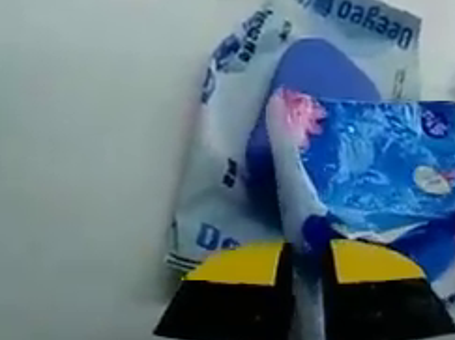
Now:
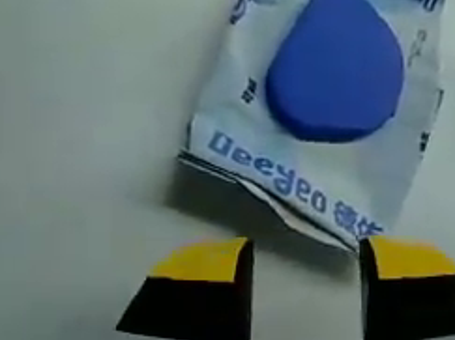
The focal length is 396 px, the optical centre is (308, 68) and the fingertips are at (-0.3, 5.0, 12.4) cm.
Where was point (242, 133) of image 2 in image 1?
[228, 220]
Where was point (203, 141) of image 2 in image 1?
[190, 239]
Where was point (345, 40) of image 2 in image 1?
[321, 97]
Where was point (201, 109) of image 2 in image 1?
[183, 205]
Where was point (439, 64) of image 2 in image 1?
[420, 102]
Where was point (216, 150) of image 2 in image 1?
[204, 245]
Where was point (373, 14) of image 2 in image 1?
[347, 62]
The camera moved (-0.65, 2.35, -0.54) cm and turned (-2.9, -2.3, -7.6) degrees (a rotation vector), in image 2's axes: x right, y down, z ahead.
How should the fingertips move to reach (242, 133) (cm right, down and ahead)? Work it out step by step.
Match in image 1: (228, 220)
Lens distortion: too large to triangulate
Depth by eye ≈ 17.0 cm
Right of the camera = (x - centre x) × depth / focal length = (242 - 308) × 17.0 / 396 = -2.8 cm
Down from the camera = (y - centre y) × depth / focal length = (133 - 68) × 17.0 / 396 = 2.8 cm
From the fingertips = (right, down, depth) - fingertips = (-2.8, 2.8, 17.0) - (-0.3, 5.0, 12.4) = (-2.5, -2.2, 4.6) cm
Would the fingertips close on that exact spot? no
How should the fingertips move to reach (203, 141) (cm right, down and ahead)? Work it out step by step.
Match in image 1: (190, 239)
Lens distortion: too large to triangulate
Depth by eye ≈ 14.9 cm
Right of the camera ≈ -4.1 cm
Down from the camera ≈ 2.8 cm
From the fingertips = (right, down, depth) - fingertips = (-4.1, 2.8, 14.9) - (-0.3, 5.0, 12.4) = (-3.8, -2.2, 2.5) cm
Would the fingertips close on that exact spot? no
